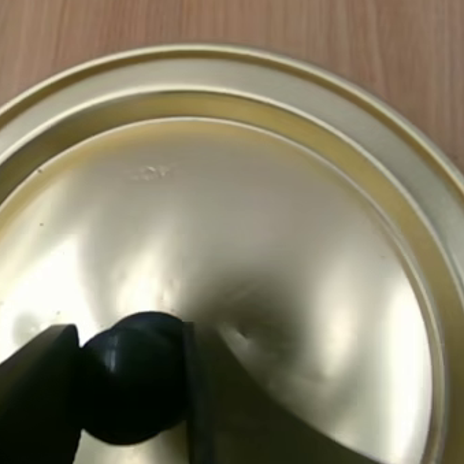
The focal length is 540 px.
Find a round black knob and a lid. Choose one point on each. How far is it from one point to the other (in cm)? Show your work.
Round black knob: pixel (132, 382), depth ≈ 11.2 cm
Lid: pixel (223, 240), depth ≈ 13.9 cm
Gap across the image ≈ 3.5 cm
Depth gap = 13.9 - 11.2 = 2.7 cm
Total distance = sqrt(gap across the image^2 + depth gap^2) = sqrt(3.5^2 + 2.7^2) = 4.4 cm
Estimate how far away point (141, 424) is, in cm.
11.3
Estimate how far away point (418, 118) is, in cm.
18.8
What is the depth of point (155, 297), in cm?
14.1
